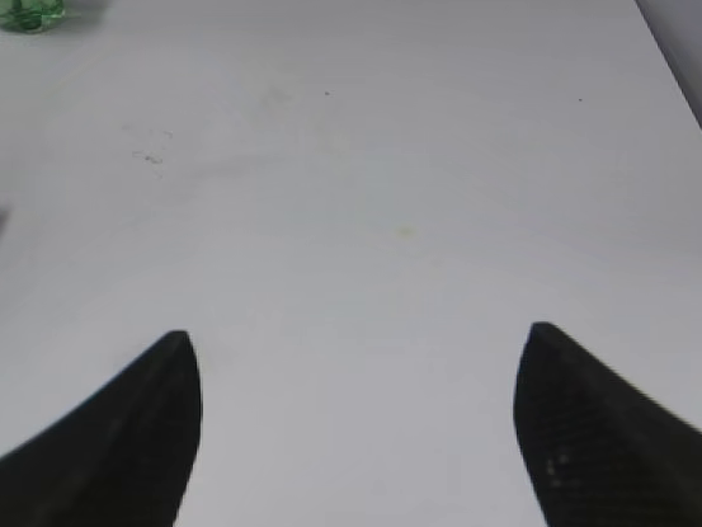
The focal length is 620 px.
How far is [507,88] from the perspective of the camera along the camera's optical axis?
48.4 cm

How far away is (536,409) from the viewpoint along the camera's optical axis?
111 mm

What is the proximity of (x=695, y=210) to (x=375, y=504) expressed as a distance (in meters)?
0.288

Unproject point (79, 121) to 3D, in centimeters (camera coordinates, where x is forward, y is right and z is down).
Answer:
(45.4, -19.5, -10.2)

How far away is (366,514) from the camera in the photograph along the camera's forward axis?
0.298 metres

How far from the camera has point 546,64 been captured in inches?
19.82

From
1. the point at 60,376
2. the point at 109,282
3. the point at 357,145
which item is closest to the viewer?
the point at 60,376

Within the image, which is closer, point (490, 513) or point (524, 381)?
point (524, 381)

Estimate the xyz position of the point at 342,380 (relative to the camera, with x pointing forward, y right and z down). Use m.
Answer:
(0.338, -0.005, 0.063)

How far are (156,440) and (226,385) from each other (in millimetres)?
243

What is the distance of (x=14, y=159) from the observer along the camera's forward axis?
0.431 metres

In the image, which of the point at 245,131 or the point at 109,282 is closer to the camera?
the point at 109,282

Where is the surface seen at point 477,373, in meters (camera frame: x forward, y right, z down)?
(0.342, 0.070, 0.061)

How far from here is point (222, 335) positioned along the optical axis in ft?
1.158

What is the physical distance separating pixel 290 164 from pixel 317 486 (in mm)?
219

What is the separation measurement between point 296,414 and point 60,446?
25.2cm

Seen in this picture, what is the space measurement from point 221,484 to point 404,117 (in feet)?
0.936

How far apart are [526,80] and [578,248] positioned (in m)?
0.167

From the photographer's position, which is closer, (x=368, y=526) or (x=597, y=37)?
(x=368, y=526)

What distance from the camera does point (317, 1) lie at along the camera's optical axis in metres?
0.550

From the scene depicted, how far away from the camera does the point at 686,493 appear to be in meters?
0.068

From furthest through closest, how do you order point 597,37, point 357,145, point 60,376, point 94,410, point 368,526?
1. point 597,37
2. point 357,145
3. point 60,376
4. point 368,526
5. point 94,410

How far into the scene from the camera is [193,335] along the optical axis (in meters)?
0.353
